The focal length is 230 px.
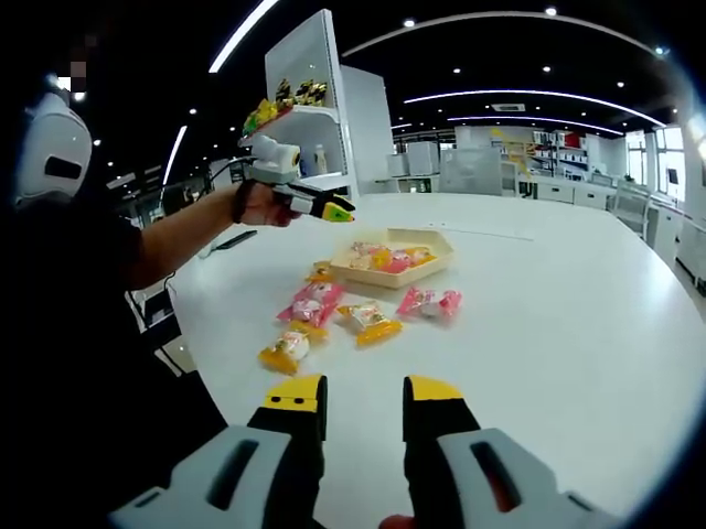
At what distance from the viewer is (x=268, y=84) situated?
1.275 m

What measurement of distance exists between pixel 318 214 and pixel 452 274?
22.7 cm

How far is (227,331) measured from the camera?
28.0 centimetres

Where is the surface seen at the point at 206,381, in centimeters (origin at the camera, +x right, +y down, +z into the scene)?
(-17.3, 13.0, 19.0)

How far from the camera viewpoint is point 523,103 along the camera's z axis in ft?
12.644

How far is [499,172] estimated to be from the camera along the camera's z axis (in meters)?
1.228

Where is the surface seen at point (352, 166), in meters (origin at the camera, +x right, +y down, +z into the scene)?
(-0.060, -0.549, 1.220)

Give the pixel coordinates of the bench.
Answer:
(574, 330)

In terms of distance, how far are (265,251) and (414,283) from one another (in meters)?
0.439

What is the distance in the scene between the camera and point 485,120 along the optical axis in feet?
16.867

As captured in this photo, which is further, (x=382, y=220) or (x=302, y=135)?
(x=302, y=135)

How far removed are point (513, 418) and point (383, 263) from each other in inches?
10.68

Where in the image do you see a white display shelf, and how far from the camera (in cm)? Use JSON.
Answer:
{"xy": [314, 114], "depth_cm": 96.8}

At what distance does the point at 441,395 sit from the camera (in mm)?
80

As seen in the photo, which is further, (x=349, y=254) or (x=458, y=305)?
(x=349, y=254)

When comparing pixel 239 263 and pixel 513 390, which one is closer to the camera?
pixel 513 390

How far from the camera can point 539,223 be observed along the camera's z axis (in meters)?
0.518

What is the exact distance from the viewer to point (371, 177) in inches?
118.73

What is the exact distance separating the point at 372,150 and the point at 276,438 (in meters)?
3.372
